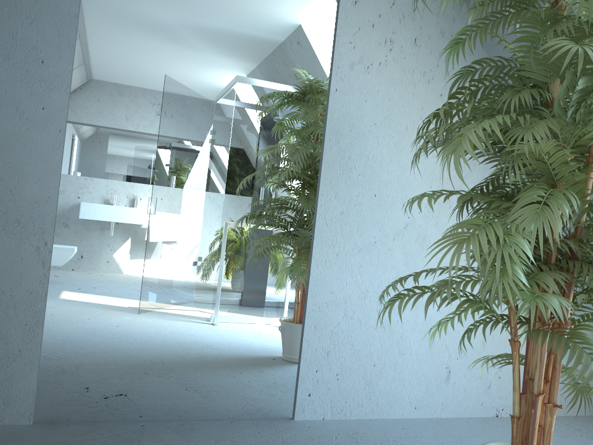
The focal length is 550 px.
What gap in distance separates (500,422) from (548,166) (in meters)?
1.79

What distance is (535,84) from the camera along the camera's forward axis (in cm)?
188

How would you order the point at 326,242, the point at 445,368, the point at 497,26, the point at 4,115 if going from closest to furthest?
the point at 497,26
the point at 4,115
the point at 326,242
the point at 445,368

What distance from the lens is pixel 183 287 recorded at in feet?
7.75

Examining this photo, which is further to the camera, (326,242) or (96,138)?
(326,242)

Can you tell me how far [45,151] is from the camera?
85.0 inches

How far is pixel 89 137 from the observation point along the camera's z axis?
2223 mm

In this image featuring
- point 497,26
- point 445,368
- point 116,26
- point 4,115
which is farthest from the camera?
point 445,368

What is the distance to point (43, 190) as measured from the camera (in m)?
2.16

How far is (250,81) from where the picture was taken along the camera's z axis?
243 cm

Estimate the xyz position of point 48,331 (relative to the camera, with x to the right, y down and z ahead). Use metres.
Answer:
(-0.99, 0.44, 2.20)

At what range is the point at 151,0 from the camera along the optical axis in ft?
7.50

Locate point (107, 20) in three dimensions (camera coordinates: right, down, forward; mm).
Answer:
(-768, -821, 2233)

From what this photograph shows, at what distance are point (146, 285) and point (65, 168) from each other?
575mm

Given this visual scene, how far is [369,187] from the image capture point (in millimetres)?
2615

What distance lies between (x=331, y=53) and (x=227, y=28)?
493 millimetres

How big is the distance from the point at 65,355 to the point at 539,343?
1768 mm

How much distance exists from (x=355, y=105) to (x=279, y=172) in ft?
1.61

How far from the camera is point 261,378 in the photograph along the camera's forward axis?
8.16ft

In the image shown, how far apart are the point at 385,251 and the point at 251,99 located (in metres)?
0.96

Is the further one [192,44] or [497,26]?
[192,44]

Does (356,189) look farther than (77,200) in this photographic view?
Yes

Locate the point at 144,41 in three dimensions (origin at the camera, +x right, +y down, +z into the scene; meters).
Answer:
(-0.63, -0.75, 2.28)
